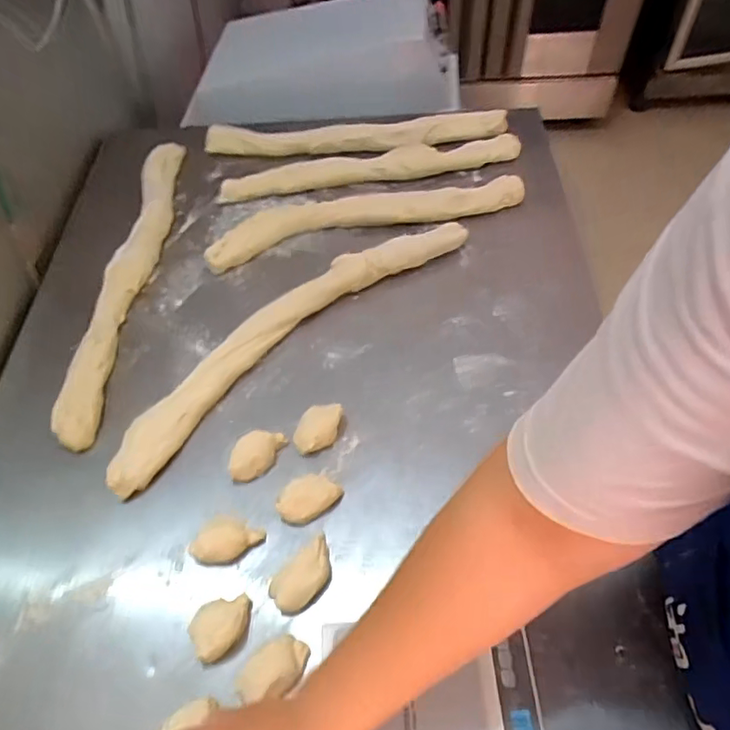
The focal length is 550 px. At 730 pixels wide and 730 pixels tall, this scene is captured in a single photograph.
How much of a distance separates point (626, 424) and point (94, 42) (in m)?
1.24

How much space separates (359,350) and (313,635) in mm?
333

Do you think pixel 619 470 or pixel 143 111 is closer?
pixel 619 470

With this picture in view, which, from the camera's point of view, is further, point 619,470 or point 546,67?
point 546,67

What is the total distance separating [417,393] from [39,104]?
25.79 inches

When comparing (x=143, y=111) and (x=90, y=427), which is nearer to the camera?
(x=90, y=427)

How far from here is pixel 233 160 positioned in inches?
37.86

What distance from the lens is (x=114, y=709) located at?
1.701 ft

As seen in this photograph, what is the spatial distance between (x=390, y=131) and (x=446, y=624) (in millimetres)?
783

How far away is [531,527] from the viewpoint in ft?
1.05

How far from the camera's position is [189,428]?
2.129 ft

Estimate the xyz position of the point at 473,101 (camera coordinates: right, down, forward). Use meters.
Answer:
(0.405, -0.980, 2.054)

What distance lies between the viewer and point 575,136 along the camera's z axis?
211.2cm

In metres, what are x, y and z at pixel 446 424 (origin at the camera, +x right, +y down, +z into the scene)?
(0.096, 0.069, 0.651)

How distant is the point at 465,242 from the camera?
78.7cm

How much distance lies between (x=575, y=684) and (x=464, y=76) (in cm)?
186.5

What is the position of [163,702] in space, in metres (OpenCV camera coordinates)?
(-0.188, 0.316, 0.522)

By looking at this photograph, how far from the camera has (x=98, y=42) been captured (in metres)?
1.08

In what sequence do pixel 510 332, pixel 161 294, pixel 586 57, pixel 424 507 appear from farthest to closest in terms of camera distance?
pixel 586 57 > pixel 161 294 > pixel 510 332 > pixel 424 507

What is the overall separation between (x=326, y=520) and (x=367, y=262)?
1.144ft

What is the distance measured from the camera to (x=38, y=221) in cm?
81.6

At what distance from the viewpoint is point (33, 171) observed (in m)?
0.79

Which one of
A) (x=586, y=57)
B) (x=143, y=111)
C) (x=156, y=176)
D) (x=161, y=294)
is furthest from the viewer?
(x=586, y=57)
